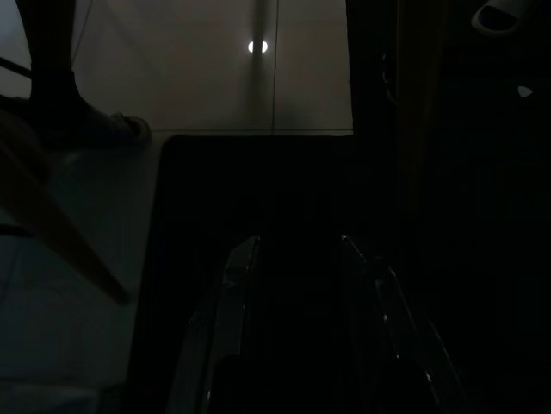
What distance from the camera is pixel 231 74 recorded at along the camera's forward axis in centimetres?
98.7

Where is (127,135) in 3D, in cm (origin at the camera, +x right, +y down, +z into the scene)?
(-38.4, -18.3, 88.5)

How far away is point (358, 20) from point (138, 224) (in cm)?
85.1

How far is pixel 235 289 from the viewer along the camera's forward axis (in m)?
0.080

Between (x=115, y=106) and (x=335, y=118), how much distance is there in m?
0.623

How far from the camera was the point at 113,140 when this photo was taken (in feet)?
2.830

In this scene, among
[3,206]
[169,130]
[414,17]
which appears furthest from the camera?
[169,130]

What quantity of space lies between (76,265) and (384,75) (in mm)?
778

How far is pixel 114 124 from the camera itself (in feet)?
2.841

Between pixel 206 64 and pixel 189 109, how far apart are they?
15.9 centimetres

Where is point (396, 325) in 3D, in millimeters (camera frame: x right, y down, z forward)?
(24, 24, 69)

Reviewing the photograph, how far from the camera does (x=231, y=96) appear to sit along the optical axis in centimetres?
96.0

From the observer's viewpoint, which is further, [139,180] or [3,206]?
[139,180]

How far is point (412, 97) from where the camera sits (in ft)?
1.474

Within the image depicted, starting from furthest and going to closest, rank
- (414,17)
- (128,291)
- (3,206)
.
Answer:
1. (128,291)
2. (3,206)
3. (414,17)

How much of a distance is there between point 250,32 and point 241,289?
110.4 cm

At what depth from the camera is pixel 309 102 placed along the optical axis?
36.66 inches

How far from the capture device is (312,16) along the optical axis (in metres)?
1.036

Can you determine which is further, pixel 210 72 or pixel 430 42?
pixel 210 72

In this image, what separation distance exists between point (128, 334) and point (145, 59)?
77.6 centimetres

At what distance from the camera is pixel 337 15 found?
103.2 cm

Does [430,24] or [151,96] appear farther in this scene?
[151,96]

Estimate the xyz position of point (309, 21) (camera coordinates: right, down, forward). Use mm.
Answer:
(97, -556, 1031)
